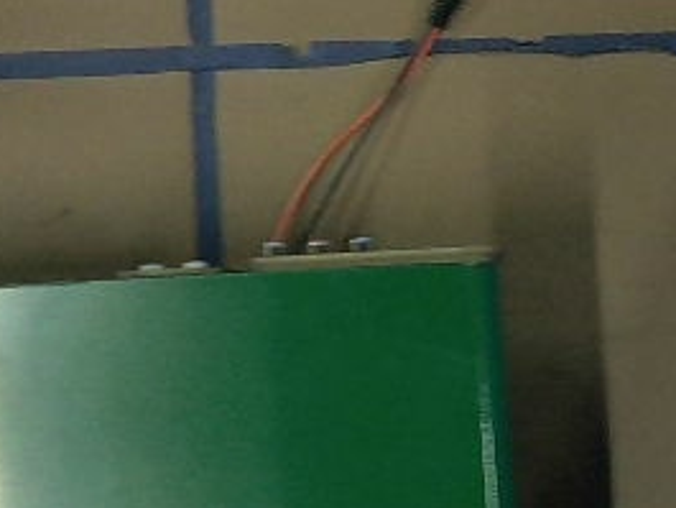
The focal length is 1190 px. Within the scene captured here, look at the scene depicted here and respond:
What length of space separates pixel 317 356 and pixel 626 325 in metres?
0.127

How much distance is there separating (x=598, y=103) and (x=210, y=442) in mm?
192

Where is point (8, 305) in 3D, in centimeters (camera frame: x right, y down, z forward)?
(-10.6, 1.7, 40.9)

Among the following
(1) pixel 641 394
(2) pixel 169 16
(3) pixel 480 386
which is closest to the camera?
(3) pixel 480 386

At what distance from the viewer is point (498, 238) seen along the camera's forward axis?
17.88 inches

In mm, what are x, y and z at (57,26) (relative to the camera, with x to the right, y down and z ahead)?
(-105, -86, 485)

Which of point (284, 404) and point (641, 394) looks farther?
point (641, 394)

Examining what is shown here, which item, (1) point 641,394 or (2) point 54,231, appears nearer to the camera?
(1) point 641,394

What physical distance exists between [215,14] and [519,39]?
11.6 cm

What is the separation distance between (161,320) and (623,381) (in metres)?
0.173

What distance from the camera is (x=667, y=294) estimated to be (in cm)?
44.4

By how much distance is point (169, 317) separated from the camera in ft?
1.317

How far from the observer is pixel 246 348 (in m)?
0.398

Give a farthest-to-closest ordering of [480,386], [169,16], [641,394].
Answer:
[169,16]
[641,394]
[480,386]

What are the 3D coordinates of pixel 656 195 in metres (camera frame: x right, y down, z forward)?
(0.121, -0.023, 0.446)

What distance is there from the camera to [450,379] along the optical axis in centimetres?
38.7

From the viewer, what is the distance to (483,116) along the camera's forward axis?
458 mm

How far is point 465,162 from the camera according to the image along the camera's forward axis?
45.8 centimetres

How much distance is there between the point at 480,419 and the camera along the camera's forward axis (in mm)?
385

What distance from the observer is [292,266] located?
0.403 meters

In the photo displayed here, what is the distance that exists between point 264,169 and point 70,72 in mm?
83

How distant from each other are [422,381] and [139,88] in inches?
6.75

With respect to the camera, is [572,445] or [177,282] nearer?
[177,282]
